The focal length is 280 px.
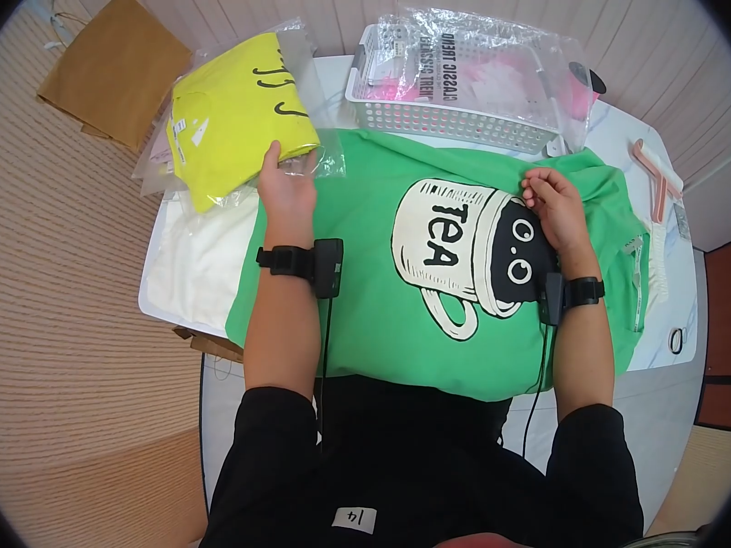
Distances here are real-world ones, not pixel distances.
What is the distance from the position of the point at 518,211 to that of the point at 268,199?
34.0 centimetres

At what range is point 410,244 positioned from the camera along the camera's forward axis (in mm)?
367

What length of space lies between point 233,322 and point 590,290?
483 mm

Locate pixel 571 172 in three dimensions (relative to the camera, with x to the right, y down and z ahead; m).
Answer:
(0.315, -0.154, 0.326)

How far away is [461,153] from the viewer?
37.0cm

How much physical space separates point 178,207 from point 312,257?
308 mm

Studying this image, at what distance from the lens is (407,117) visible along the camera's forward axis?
371 millimetres

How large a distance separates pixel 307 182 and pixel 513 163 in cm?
30.1

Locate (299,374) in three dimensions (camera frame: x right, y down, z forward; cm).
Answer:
(-7.4, 11.5, 30.3)

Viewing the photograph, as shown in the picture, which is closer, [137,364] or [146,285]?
[146,285]

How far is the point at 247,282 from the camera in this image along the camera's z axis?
15.19 inches

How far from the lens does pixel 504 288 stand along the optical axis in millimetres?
339

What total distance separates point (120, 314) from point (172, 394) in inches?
16.50

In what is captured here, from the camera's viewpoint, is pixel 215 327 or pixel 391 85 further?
pixel 391 85

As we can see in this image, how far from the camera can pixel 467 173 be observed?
370 mm

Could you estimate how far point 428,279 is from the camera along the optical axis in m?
0.358

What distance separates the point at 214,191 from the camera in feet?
1.252

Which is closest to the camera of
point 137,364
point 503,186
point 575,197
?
point 575,197

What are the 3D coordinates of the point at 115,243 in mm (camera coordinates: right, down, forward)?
(-757, -91, 602)

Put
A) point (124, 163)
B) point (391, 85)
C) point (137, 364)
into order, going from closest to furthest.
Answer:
point (391, 85) < point (124, 163) < point (137, 364)

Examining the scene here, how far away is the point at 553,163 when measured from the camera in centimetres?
34.7

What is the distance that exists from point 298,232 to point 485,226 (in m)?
0.245

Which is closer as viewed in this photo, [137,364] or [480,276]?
[480,276]
